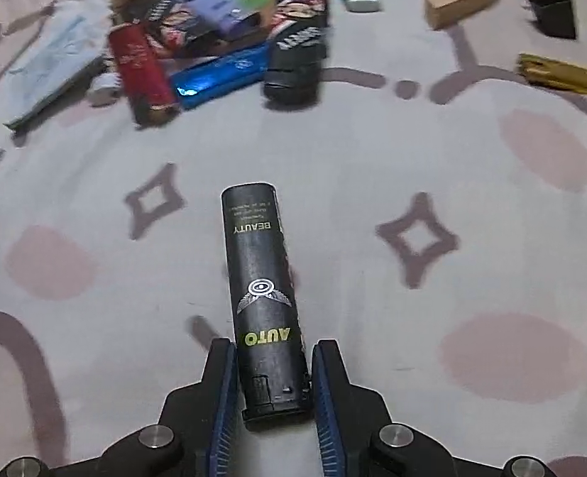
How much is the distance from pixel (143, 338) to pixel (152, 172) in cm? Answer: 7.2
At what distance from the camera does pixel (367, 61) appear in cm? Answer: 20.1
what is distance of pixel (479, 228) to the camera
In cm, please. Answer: 14.2
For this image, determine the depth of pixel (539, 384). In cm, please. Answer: 11.0
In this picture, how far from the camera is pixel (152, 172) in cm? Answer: 17.2
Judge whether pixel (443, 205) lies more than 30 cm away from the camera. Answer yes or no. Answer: no
